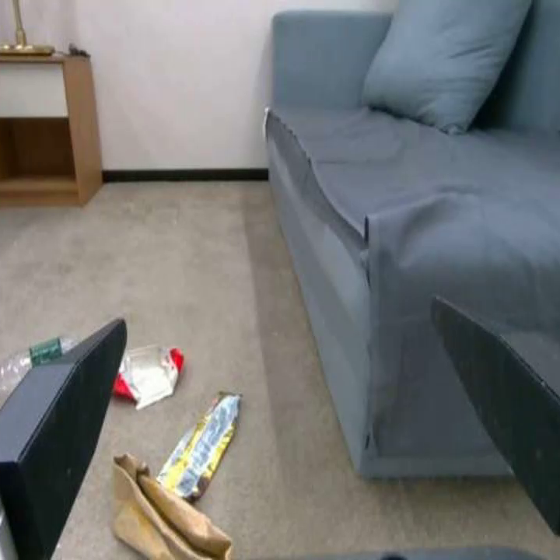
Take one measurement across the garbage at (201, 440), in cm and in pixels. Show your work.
Actual size ≈ 6.7 cm
Endpoints: (187, 432), (223, 453)
Size in the image = √((223 − 187)² + (453 − 432)²) = 42 px
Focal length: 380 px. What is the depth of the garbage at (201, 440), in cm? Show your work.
Depth = focal length × actual size ÷ size in the image = 380 × 6.7 ÷ 42 = 60.6 cm
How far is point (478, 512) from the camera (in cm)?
53.4
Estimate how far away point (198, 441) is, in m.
0.610
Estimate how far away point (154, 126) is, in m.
1.821
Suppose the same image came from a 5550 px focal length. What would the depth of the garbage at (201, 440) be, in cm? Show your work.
Depth = focal length × actual size ÷ size in the image = 5550 × 6.7 ÷ 42 = 885.4 cm
